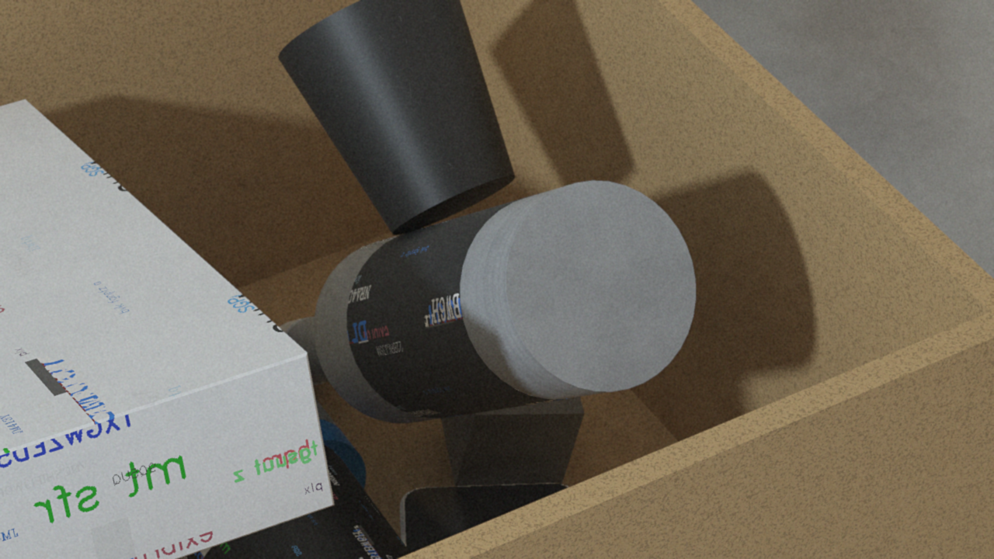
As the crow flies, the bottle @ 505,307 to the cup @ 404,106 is 0.4ft.
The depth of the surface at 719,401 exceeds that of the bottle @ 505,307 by 0.7ft.
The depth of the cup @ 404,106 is 4.0ft.
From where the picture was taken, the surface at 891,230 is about 3.8ft away.
